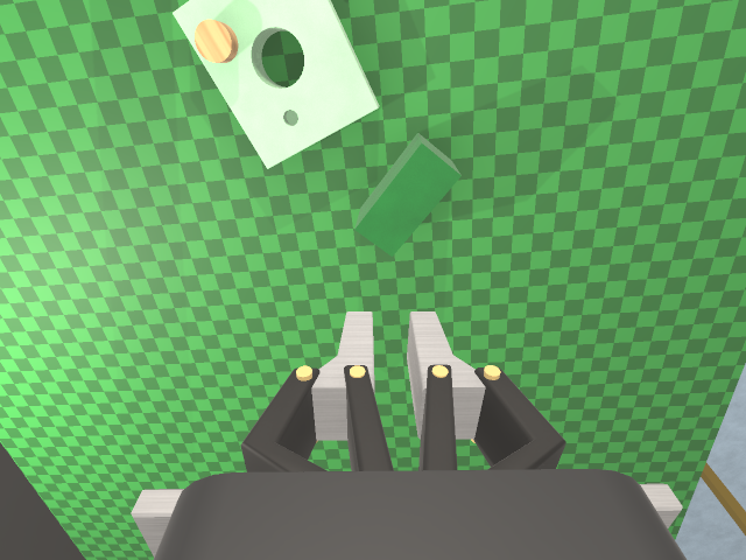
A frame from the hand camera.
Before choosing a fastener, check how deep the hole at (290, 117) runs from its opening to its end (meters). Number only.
0.009
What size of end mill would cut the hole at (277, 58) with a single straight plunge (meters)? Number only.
0.038
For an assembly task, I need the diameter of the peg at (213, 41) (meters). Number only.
0.025
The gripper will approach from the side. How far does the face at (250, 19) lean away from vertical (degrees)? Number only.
90
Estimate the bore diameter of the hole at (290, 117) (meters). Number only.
0.011
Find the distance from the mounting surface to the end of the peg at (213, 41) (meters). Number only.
0.012
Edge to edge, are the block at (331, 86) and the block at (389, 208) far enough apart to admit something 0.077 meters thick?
no
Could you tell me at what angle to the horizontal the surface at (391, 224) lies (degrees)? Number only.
0
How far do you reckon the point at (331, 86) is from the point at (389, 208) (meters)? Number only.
0.096
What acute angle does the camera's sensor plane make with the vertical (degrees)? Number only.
63
